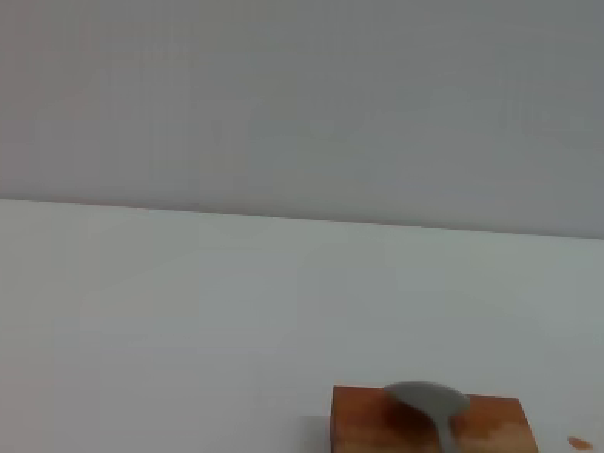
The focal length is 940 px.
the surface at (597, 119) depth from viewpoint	48 cm
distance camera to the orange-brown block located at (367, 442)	29 cm
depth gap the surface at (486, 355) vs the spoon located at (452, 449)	10 cm
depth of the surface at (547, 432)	33 cm
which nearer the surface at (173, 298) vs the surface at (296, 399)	the surface at (296, 399)
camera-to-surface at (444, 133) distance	49 cm
